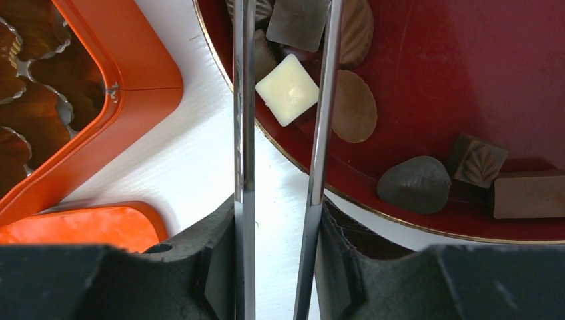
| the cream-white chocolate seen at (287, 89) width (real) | 2.7 cm |
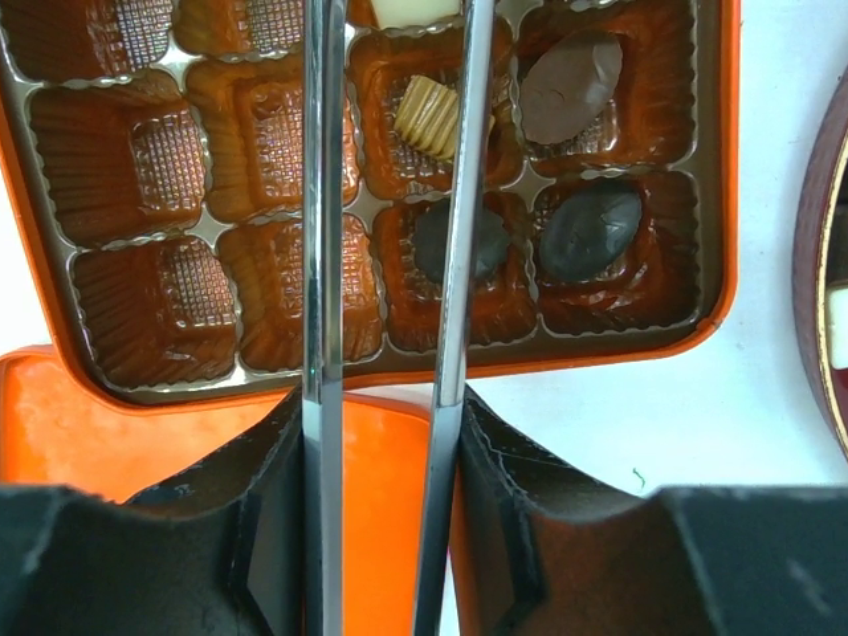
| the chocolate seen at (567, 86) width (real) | 2.3 cm |
